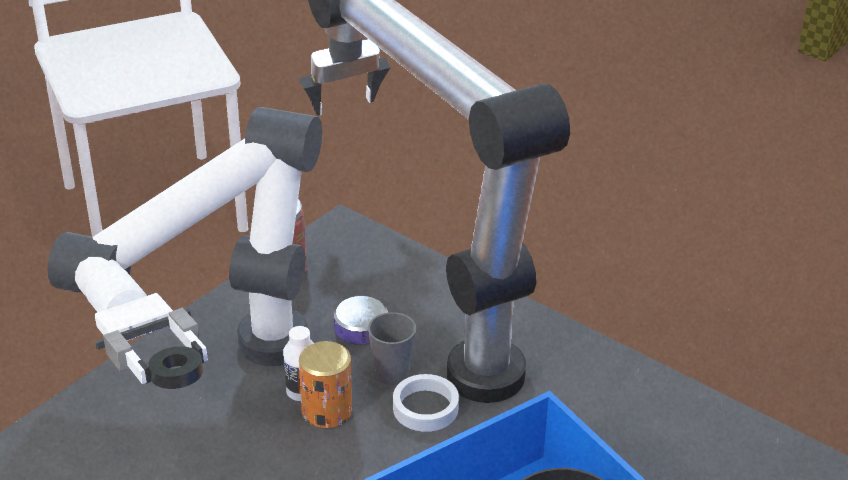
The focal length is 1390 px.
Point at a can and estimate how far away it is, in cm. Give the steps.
Location: (325, 384)
Opposite edges: (324, 341), (327, 427)
Span in the image = sqrt((327 - 324)**2 + (427 - 341)**2) = 86 px
Physical span ~ 12.5 cm
Depth = focal length * physical span / span in the image = 1390 * 12.5 / 86 = 202.0 cm
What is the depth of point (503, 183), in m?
1.806
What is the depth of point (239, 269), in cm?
203.3
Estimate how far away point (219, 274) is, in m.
3.548
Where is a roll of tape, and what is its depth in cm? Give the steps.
Location: (429, 419)
Opposite edges: (393, 403), (458, 403)
Span in the image = 458 - 393 = 65 px
Physical span ~ 9.5 cm
Depth = focal length * physical span / span in the image = 1390 * 9.5 / 65 = 203.2 cm
